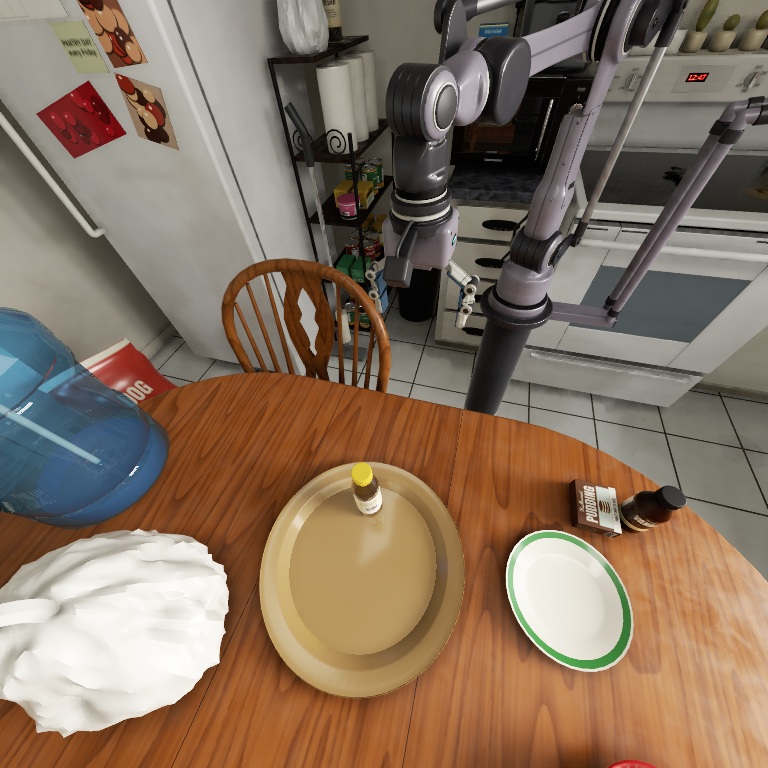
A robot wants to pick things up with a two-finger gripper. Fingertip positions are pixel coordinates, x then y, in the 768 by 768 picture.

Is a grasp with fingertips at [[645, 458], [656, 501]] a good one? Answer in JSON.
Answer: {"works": false, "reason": "finger_hits_object"}

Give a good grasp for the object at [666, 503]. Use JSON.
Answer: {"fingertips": [[659, 480], [671, 528]]}

